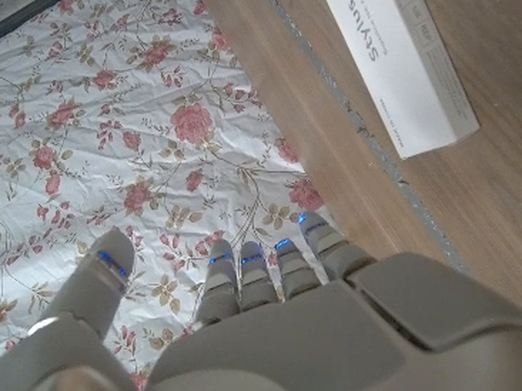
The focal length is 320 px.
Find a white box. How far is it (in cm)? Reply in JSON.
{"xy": [375, 2], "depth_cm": 18.0}
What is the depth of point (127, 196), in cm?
62.2
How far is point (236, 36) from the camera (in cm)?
56.6
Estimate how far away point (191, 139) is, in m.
0.633
